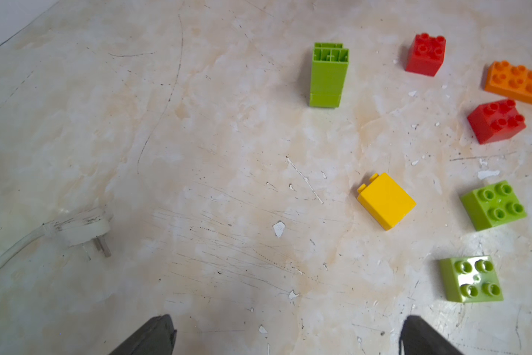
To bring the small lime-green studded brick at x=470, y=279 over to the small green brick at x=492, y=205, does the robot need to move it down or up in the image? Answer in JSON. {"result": "up"}
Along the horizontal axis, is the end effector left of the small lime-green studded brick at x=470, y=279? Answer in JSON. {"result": true}
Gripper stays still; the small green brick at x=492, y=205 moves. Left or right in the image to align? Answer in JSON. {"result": "left"}
